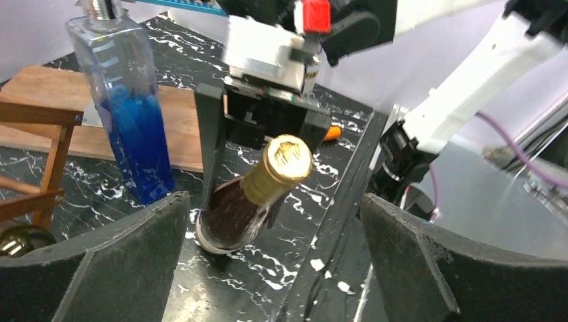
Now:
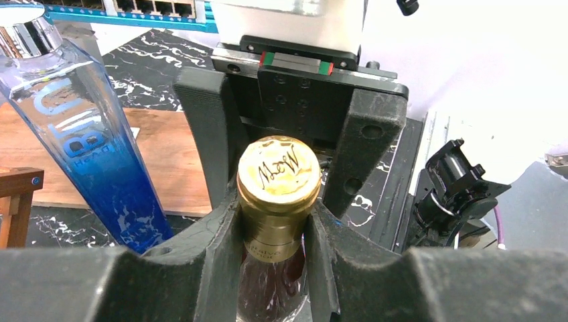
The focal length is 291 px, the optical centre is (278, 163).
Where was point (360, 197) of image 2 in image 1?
[328, 167]
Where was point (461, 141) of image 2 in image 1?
[403, 122]
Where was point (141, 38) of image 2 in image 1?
[146, 23]
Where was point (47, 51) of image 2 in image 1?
[113, 17]
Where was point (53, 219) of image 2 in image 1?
[72, 164]
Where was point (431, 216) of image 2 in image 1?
[383, 183]
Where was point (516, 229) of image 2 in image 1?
[451, 201]
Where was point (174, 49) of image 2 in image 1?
[176, 36]
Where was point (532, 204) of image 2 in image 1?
[467, 184]
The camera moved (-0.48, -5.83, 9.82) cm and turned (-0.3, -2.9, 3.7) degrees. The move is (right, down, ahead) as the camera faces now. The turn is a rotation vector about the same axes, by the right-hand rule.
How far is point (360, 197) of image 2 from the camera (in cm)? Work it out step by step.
Same point in image 1: (328, 167)
Lens distortion: small
Corrected for the turn = (328, 167) rotated by (0.3, 2.9, -3.7) degrees = (343, 162)
Disparity in y = 162 − 197 = -35 px
Pixels from centre = 162 − 163 = -1 px
Depth = (focal length × move down − pixels from centre × move ahead) ÷ disparity = (291 × (-5.83) − (-1) × 9.82) ÷ (-35) = (-1696.53 − (-9.82)) ÷ (-35) = -1686.71 ÷ (-35) = 48.2 cm
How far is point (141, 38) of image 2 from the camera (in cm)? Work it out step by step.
Same point in image 1: (146, 23)
Lens distortion: small
Corrected for the turn = (146, 23) rotated by (0.3, 2.9, -3.7) degrees = (155, 32)
Disparity in x = 155 − 141 = 14 px
Pixels from centre = 155 − 278 = -123 px
Depth = (focal length × move right − pixels from centre × move ahead) ÷ disparity = (291 × (-0.48) − (-123) × 9.82) ÷ 14 = (-139.68 − (-1207.86)) ÷ 14 = 1068.18 ÷ 14 = 76.3 cm
